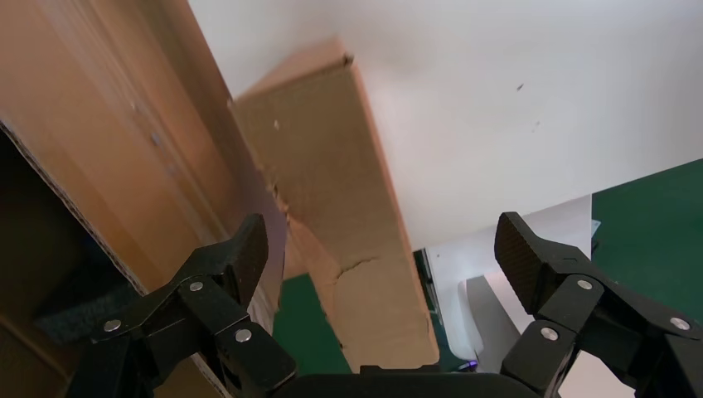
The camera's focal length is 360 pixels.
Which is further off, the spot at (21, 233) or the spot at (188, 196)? Of the spot at (21, 233) and the spot at (188, 196), the one with the larger depth is the spot at (21, 233).
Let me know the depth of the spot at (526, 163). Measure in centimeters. Along the camera's viewing axis, the spot at (526, 163) is 48.2 centimetres out.
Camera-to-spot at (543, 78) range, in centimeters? Relative to the camera, the spot at (543, 78) sits at a depth of 42.6 centimetres.
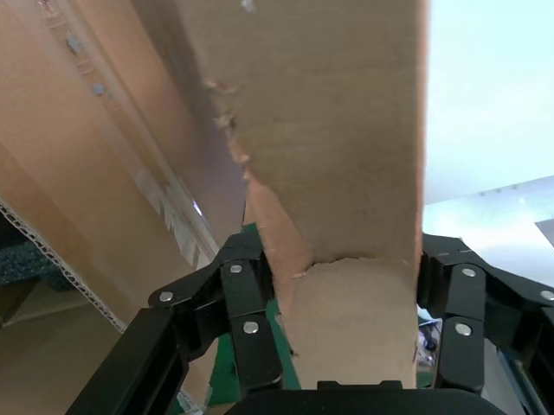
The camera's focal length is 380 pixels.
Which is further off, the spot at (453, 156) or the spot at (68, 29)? Of the spot at (453, 156) and the spot at (68, 29), the one with the larger depth is the spot at (453, 156).
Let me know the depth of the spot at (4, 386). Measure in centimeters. Along the camera's viewing axis, the spot at (4, 386) is 36.6 centimetres out.
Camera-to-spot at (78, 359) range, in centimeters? Relative to the camera, the spot at (78, 359) sits at a depth of 36.9 centimetres.
